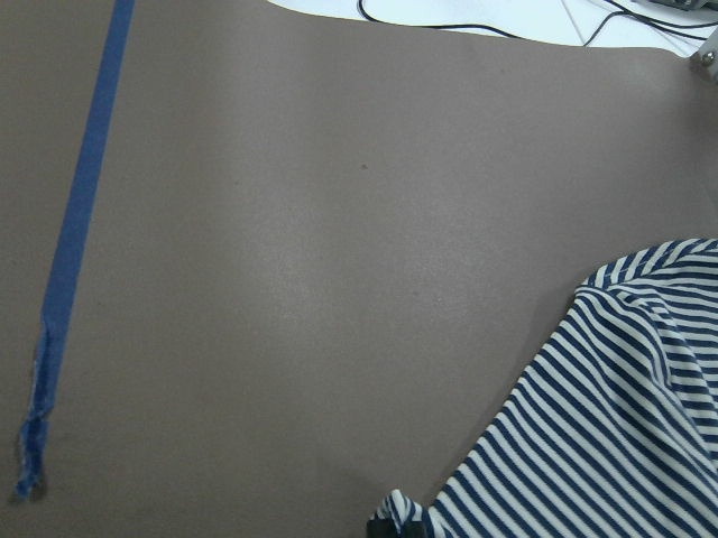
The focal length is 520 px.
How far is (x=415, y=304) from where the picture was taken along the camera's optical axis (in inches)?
8.62

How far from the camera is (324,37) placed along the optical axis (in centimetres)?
30.0

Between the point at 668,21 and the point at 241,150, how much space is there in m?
0.61

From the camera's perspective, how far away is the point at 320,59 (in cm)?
28.8

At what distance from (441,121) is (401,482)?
0.19 m

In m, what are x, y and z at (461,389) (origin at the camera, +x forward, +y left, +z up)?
(0.203, -0.040, -0.046)

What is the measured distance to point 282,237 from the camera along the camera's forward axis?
0.22 m

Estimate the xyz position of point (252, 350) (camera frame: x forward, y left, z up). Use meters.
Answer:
(0.195, 0.040, -0.029)

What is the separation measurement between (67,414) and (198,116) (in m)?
0.15

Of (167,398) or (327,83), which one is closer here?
(167,398)

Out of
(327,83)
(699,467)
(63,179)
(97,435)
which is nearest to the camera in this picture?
(97,435)

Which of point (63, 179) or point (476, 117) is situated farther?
point (476, 117)

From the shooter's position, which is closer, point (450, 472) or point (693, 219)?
point (450, 472)

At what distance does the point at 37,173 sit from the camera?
217mm

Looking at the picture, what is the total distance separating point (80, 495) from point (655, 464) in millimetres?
201

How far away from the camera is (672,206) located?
282 mm

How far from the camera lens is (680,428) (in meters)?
0.20

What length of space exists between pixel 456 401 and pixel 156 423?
0.11m

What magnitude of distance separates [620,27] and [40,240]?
628mm

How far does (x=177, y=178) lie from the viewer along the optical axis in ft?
0.75

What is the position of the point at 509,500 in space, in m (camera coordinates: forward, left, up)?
(0.182, -0.053, -0.080)

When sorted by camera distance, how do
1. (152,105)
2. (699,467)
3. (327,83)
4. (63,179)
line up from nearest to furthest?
(699,467), (63,179), (152,105), (327,83)

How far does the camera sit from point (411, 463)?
0.18 metres
